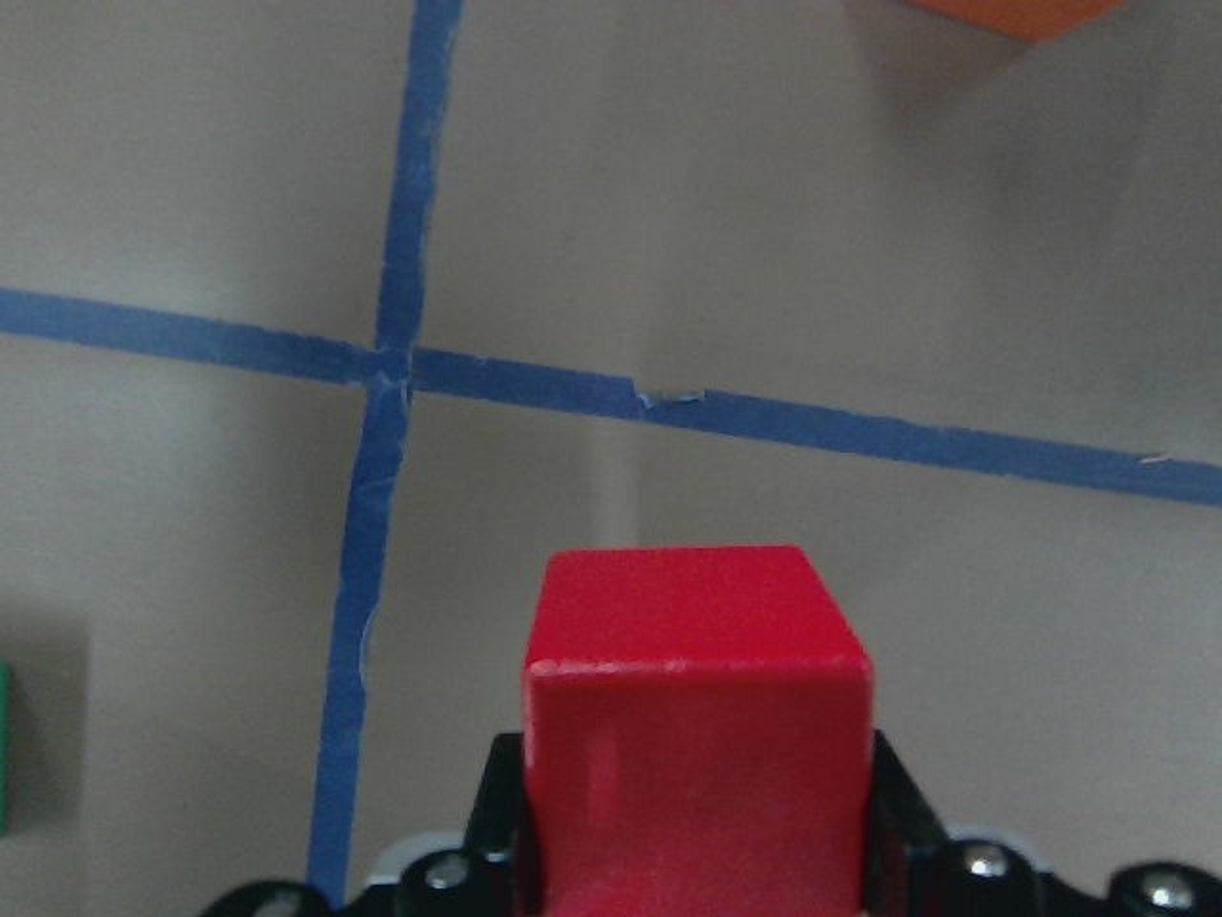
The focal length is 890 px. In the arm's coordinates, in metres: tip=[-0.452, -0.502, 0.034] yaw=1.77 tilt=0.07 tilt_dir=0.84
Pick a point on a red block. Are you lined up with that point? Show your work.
Red block: pixel (697, 677)
Where the gripper would land: (684, 779)
Gap right in the image ≈ -0.001 m
Gap up in the image ≈ 0.033 m
Image right, in the arm's axes = (cos(yaw), sin(yaw)) = (cos(1.77), sin(1.77)) = (-0.198, 0.980)
Image up, in the arm's axes = (-sin(yaw), cos(yaw)) = (-0.980, -0.198)
Move = gap right × image right + gap up × image up = -0.001 × (-0.198, 0.980) + 0.033 × (-0.980, -0.198) = (-0.032, -0.008) m
Goal = tip + move = (-0.452, -0.502) + (-0.032, -0.008) = (-0.484, -0.510) m
Length of the move = √((-0.032)² + (-0.008)²) = 0.033 m
Lined up (within 0.02 m)? 0.033 ≥ 0.02, so no
